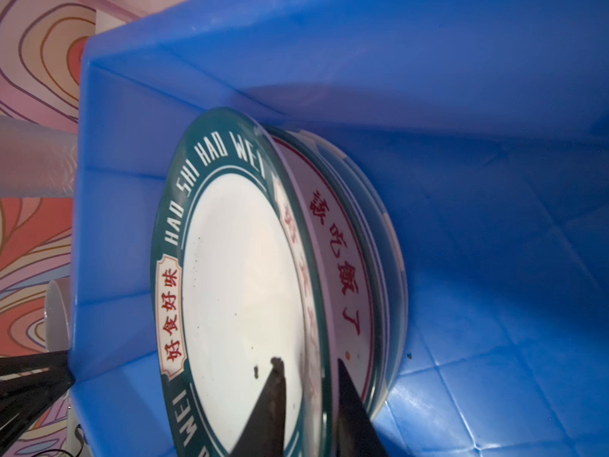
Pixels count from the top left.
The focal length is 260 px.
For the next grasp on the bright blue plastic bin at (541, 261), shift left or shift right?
Right.
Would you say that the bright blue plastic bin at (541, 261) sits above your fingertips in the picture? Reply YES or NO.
YES.
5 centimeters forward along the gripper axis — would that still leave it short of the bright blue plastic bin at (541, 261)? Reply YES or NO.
NO
